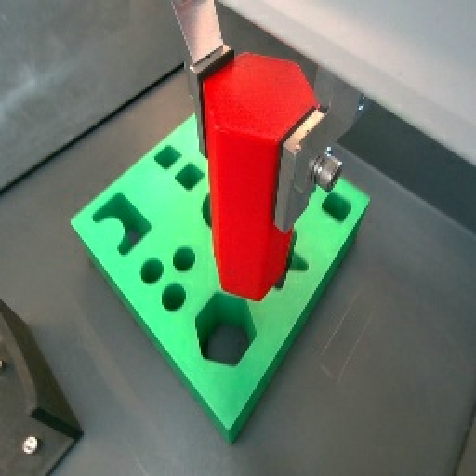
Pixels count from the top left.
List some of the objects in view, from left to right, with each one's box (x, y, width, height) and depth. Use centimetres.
black plastic part: [0, 301, 82, 175]; 20.4 cm
green block with holes: [73, 117, 295, 326]; 30.1 cm

